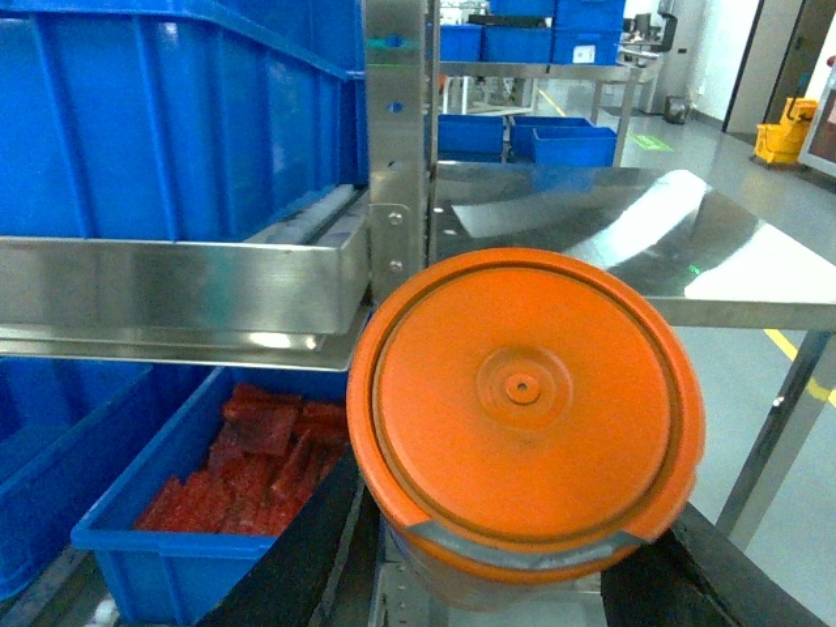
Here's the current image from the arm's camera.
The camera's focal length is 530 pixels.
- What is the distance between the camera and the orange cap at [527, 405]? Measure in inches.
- 2.5 in
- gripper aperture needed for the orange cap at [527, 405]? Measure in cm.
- 4.2 cm
